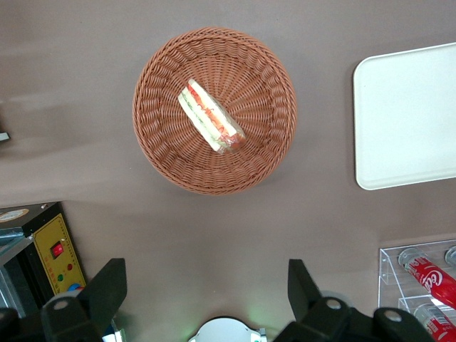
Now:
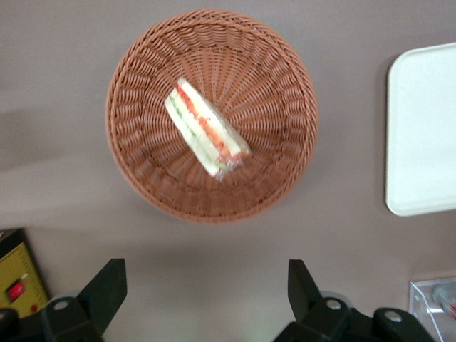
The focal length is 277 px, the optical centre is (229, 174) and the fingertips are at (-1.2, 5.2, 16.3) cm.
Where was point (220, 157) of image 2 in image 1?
[221, 137]
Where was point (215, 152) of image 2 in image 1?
[217, 133]
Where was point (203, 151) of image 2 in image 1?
[208, 133]
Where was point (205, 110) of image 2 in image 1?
[210, 102]
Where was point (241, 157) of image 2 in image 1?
[237, 138]
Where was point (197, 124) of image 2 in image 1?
[203, 113]
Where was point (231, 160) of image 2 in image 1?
[230, 139]
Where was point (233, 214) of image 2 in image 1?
[231, 186]
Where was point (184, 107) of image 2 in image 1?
[194, 101]
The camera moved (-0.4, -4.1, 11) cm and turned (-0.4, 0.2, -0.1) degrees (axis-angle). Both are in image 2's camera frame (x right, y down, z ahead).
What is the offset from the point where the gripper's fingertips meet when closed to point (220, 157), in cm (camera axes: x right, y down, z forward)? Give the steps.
In image 1: (221, 137)
Lens distortion: small
With the camera's turn undone = (221, 137) rotated by (0.4, -0.2, 0.1) degrees = (220, 135)
Disparity in y = 135 - 157 = -22 px
Pixels from centre = 135 - 174 = -39 px
Depth = (focal length * move down - pixels from centre * move ahead) / disparity = (277 * (-4.1) - (-39) * 11) / (-22) = (-1135.7 - (-429)) / (-22) = -706.7 / (-22) = 32.1 cm
Right of the camera ≈ -1.2 cm
Down from the camera ≈ -2.0 cm
From the fingertips = (right, down, depth) - fingertips = (-1.2, -2.0, 32.1) - (-1.2, 5.2, 16.3) = (0.0, -7.2, 15.8) cm
Is that point where the fingertips would close? no
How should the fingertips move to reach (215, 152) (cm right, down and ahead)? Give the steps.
In image 1: (217, 133)
Lens distortion: small
With the camera's turn undone = (217, 133) rotated by (0.4, -0.2, 0.1) degrees = (216, 131)
Disparity in y = 131 - 152 = -21 px
Pixels from centre = 131 - 174 = -43 px
Depth = (focal length * move down - pixels from centre * move ahead) / disparity = (277 * (-4.1) - (-43) * 11) / (-21) = (-1135.7 - (-473)) / (-21) = -662.7 / (-21) = 31.6 cm
Right of the camera = (x - centre x) * depth / focal length = (215 - 229) * 31.6 / 277 = -1.6 cm
Down from the camera = (y - centre y) * depth / focal length = (152 - 174) * 31.6 / 277 = -2.5 cm
From the fingertips = (right, down, depth) - fingertips = (-1.6, -2.5, 31.6) - (-1.2, 5.2, 16.3) = (-0.4, -7.7, 15.3) cm
Is that point where the fingertips would close? no
